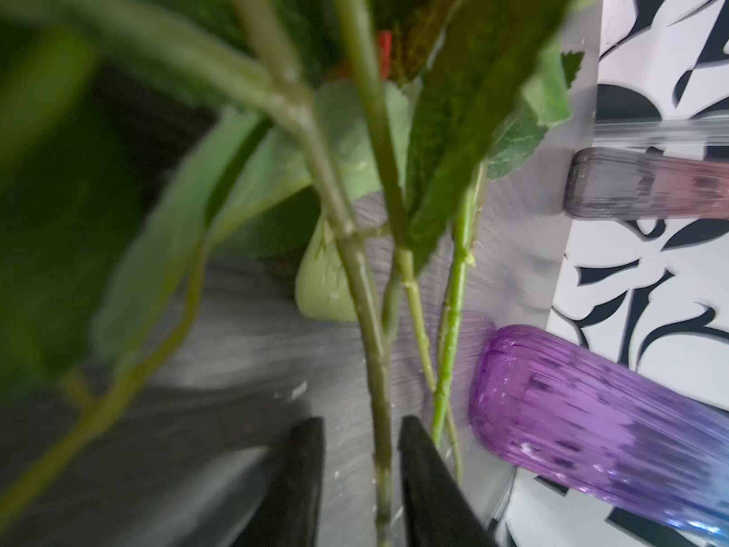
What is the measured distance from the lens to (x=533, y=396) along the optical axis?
229mm

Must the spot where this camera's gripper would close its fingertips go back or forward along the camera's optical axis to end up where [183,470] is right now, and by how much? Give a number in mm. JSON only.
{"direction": "back", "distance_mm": 29}

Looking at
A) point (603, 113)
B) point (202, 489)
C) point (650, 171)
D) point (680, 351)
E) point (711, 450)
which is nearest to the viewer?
point (202, 489)

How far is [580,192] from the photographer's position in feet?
1.484

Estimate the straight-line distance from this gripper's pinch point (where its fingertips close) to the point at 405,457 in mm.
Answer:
18

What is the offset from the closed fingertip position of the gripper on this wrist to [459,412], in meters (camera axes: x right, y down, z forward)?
(0.075, 0.052, 0.144)

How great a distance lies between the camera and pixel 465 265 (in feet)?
0.340

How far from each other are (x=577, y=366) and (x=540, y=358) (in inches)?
0.98

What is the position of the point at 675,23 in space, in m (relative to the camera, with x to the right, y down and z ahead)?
(0.454, -0.343, 0.438)

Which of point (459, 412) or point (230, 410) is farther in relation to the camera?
point (459, 412)

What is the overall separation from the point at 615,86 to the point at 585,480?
2.184ft

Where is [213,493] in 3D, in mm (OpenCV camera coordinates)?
(-37, 49, 75)

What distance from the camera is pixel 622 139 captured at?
672mm

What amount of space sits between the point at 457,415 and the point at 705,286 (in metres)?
0.674

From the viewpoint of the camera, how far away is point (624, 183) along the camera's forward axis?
421 millimetres

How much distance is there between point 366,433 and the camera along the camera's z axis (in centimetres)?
12.9

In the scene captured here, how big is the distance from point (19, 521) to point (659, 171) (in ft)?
1.936

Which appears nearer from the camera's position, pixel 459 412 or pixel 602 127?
pixel 459 412

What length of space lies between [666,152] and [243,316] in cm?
90.7

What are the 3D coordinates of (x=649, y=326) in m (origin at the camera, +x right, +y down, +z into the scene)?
(0.568, 0.098, 0.622)

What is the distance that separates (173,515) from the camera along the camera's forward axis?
68 mm

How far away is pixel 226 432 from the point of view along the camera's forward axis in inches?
2.90

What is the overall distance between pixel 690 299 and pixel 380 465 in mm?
798

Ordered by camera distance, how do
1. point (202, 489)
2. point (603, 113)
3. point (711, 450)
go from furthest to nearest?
point (603, 113) → point (711, 450) → point (202, 489)

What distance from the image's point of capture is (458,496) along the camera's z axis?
6.6cm

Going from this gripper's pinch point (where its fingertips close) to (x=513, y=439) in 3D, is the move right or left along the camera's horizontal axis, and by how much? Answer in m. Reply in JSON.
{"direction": "right", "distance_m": 0.113}

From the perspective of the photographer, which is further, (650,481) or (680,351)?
(680,351)
